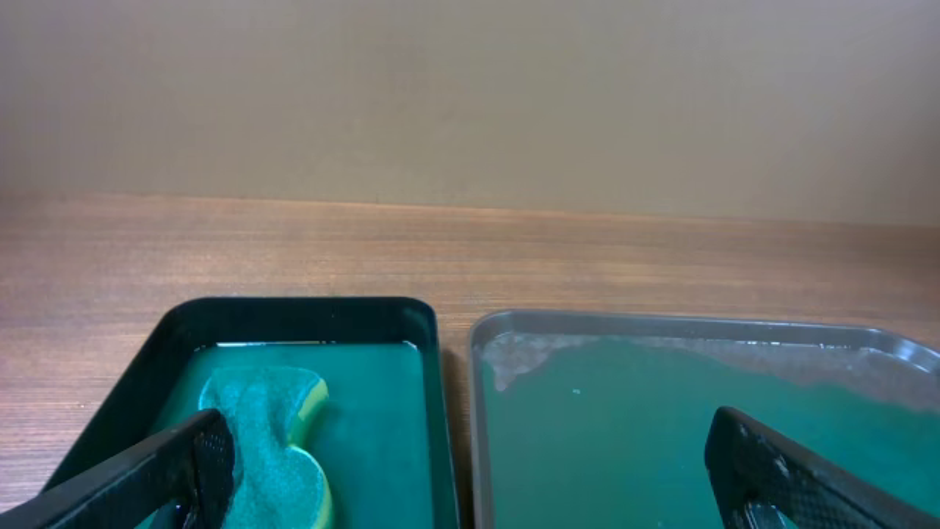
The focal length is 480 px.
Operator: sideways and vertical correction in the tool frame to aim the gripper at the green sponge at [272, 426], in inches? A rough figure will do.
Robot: You'd move 4 inches left and 5 inches down.
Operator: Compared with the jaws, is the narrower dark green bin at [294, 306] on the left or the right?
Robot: Left, I think.
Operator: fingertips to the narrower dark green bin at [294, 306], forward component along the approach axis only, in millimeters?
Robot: Around 230 millimeters forward.
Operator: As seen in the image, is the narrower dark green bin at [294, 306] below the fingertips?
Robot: No.
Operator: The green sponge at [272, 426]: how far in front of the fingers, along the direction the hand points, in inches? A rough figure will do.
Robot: 5 inches forward.
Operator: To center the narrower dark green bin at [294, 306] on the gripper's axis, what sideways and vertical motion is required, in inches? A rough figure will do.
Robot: It's 5 inches left and 4 inches down.
